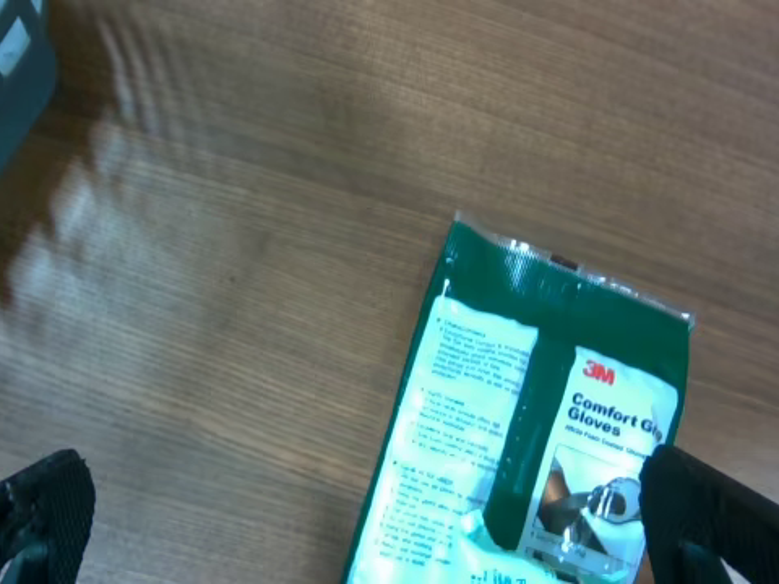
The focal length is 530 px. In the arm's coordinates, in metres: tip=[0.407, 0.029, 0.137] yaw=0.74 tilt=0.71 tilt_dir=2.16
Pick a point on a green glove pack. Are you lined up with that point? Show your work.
Green glove pack: at (541, 396)
Going straight down, the gripper lands at: (324, 445)
Offset right in the image ≈ 0.097 m
Offset up in the image ≈ 0.023 m
Image right, in the arm's axes = (cos(yaw), sin(yaw)) = (cos(0.74), sin(0.74)) = (0.738, 0.674)
Image up, in the arm's axes = (-sin(yaw), cos(yaw)) = (-0.674, 0.738)
Move = offset right · image right + offset up · image up = 0.097 · (0.738, 0.674) + 0.023 · (-0.674, 0.738) = (0.056, 0.082) m
Target = tip + move = (0.407, 0.029) + (0.056, 0.082) = (0.463, 0.111) m
Length of the move = √(0.056² + 0.082²) = 0.099 m
Lined up (within 0.02 m)? 0.099 ≥ 0.02, so no
